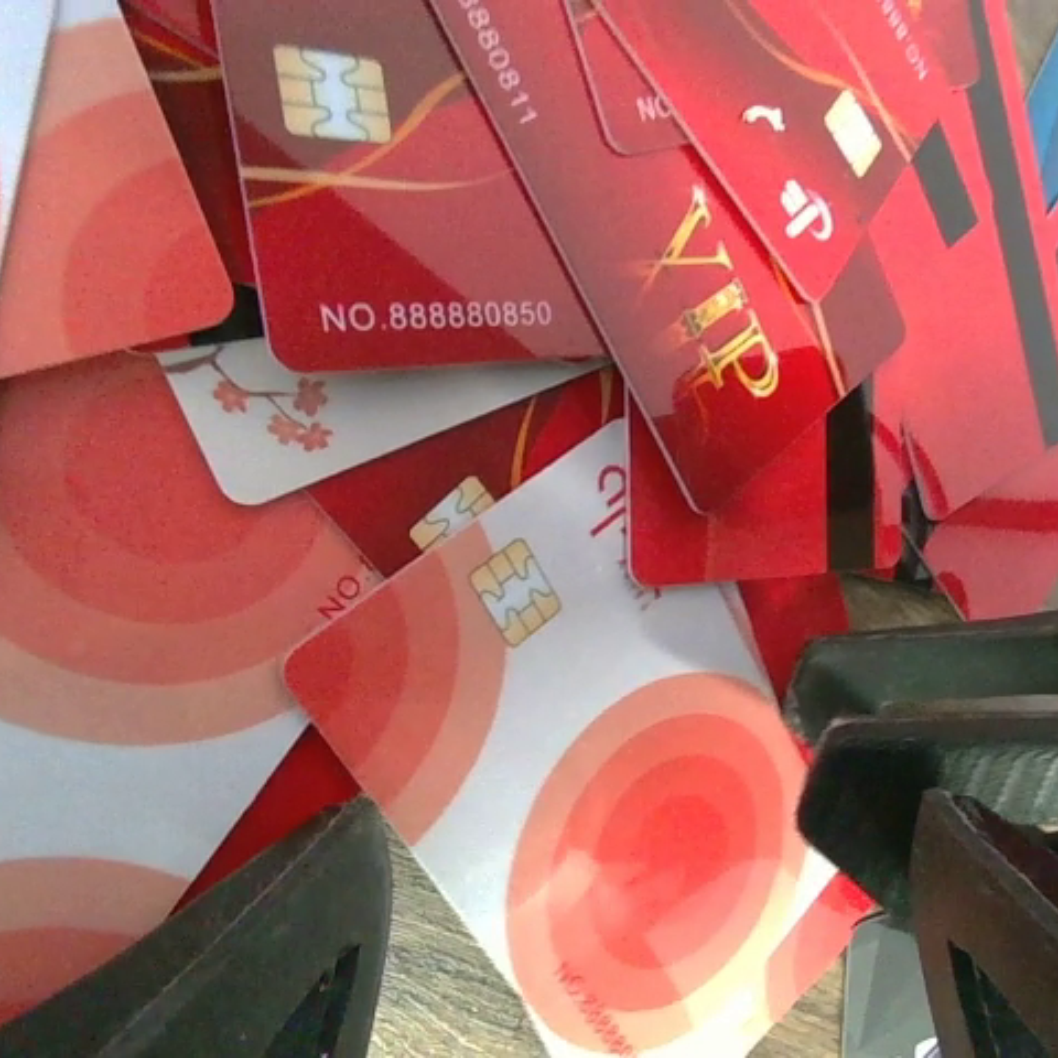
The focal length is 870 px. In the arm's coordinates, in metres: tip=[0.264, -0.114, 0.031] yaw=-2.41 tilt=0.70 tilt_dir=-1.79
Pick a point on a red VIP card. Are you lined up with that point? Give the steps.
Red VIP card: pixel (404, 254)
Going straight down, the gripper lands at: (561, 797)
Error right in the image: about -0.021 m
Error up in the image: about 0.065 m
Image right, in the arm's axes = (cos(yaw), sin(yaw)) = (cos(-2.41), sin(-2.41)) = (-0.744, -0.668)
Image up, in the arm's axes = (-sin(yaw), cos(yaw)) = (0.668, -0.744)
Move = error right * image right + error up * image up = -0.021 * (-0.744, -0.668) + 0.065 * (0.668, -0.744) = (0.059, -0.034) m
New position = tip + move = (0.264, -0.114) + (0.059, -0.034) = (0.323, -0.148) m
Length of the move = sqrt(0.059^2 + (-0.034)^2) = 0.068 m
Lined up (within 0.02 m)? 0.068 >= 0.02, so no
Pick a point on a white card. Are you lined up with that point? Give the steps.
White card: pixel (276, 430)
Going straight down, the gripper lands at: (561, 797)
Error right in the image: about -0.034 m
Error up in the image: about 0.046 m
Image right, in the arm's axes = (cos(yaw), sin(yaw)) = (cos(-2.41), sin(-2.41)) = (-0.744, -0.668)
Image up, in the arm's axes = (-sin(yaw), cos(yaw)) = (0.668, -0.744)
Move = error right * image right + error up * image up = -0.034 * (-0.744, -0.668) + 0.046 * (0.668, -0.744) = (0.056, -0.012) m
New position = tip + move = (0.264, -0.114) + (0.056, -0.012) = (0.320, -0.126) m
Length of the move = sqrt(0.056^2 + (-0.012)^2) = 0.057 m
Lined up (within 0.02 m)? 0.057 >= 0.02, so no
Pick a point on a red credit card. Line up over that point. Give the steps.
Red credit card: pixel (717, 353)
Going straight down, the gripper lands at: (561, 797)
Error right in the image: about 0.022 m
Error up in the image: about 0.058 m
Image right, in the arm's axes = (cos(yaw), sin(yaw)) = (cos(-2.41), sin(-2.41)) = (-0.744, -0.668)
Image up, in the arm's axes = (-sin(yaw), cos(yaw)) = (0.668, -0.744)
Move = error right * image right + error up * image up = 0.022 * (-0.744, -0.668) + 0.058 * (0.668, -0.744) = (0.022, -0.058) m
New position = tip + move = (0.264, -0.114) + (0.022, -0.058) = (0.286, -0.172) m
Length of the move = sqrt(0.022^2 + (-0.058)^2) = 0.062 m
Lined up before moving (within 0.02 m)? 0.062 >= 0.02, so no
